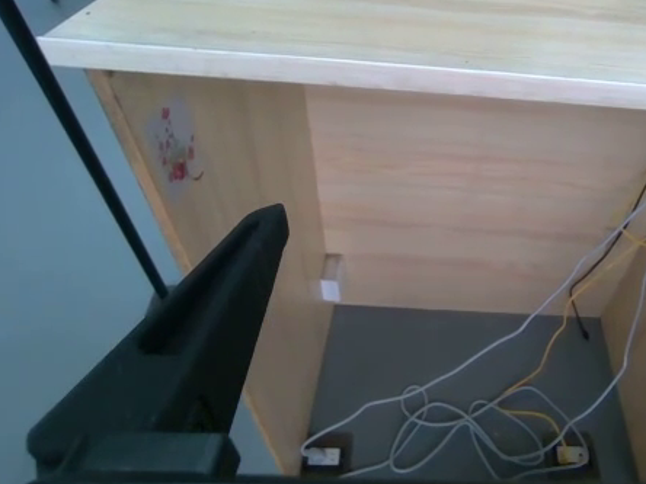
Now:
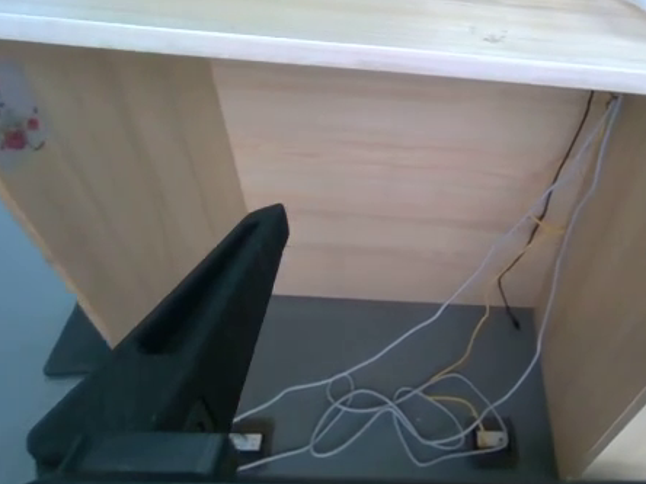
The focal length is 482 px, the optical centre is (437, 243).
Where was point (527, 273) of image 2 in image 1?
[601, 284]
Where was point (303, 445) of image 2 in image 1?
[383, 460]
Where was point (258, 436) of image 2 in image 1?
[336, 451]
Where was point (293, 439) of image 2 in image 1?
[372, 454]
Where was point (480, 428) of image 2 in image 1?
[562, 444]
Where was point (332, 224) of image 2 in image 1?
[408, 236]
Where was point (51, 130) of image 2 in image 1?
[202, 159]
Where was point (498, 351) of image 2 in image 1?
[570, 363]
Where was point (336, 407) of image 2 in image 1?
[413, 421]
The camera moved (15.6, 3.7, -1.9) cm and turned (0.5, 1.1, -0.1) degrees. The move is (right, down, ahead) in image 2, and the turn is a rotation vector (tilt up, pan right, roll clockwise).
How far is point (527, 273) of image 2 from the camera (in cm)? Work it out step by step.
Match in image 1: (601, 284)
Lens distortion: small
Corrected for the turn = (601, 284) rotated by (-0.5, -1.1, 0.1) degrees = (591, 288)
Disparity in x = 591 - 527 = 64 px
Pixels from centre = 591 - 437 = 154 px
Depth = (focal length * move right - pixels from centre * move ahead) / disparity = (482 * 15.6 - 154 * (-1.9)) / 64 = (7519.2 - (-292.6)) / 64 = 7811.8 / 64 = 122.1 cm
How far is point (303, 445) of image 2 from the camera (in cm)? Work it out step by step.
Match in image 1: (383, 460)
Lens distortion: small
Corrected for the turn = (383, 460) rotated by (-0.5, -1.1, 0.1) degrees = (373, 465)
Disparity in x = 373 - 303 = 70 px
Pixels from centre = 373 - 437 = -64 px
Depth = (focal length * move right - pixels from centre * move ahead) / disparity = (482 * 15.6 - (-64) * (-1.9)) / 70 = (7519.2 - 121.6) / 70 = 7397.6 / 70 = 105.7 cm
